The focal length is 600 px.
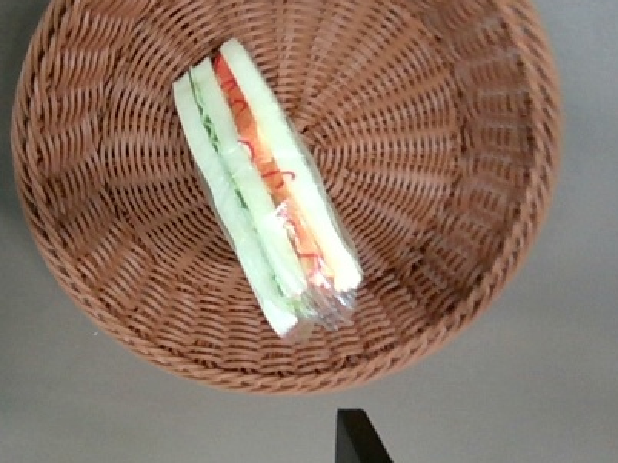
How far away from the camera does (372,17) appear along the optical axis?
13.07 inches

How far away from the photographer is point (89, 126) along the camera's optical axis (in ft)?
1.104

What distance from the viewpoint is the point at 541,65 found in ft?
1.021

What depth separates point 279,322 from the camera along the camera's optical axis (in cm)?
28.1

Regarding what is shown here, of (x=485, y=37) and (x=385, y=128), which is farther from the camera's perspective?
(x=385, y=128)

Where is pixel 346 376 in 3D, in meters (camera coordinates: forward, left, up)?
(0.377, -0.022, -0.088)

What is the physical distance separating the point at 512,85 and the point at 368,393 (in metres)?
0.243

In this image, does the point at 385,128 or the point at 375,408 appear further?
the point at 375,408

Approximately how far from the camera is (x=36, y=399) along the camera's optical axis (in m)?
0.429

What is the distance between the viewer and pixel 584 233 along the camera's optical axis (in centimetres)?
41.5

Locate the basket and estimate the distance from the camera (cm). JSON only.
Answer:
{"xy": [109, 13], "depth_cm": 29.7}

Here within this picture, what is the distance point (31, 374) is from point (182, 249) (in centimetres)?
15.4

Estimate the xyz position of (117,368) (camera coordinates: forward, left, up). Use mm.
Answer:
(425, 138, -98)

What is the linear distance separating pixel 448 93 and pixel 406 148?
40 millimetres

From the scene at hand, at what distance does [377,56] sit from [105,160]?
0.173 metres

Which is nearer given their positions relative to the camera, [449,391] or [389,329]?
[389,329]

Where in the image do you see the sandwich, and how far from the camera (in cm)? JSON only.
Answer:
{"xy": [265, 188], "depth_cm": 27.8}

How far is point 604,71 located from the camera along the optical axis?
0.372 metres

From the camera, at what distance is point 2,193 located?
36.4 centimetres
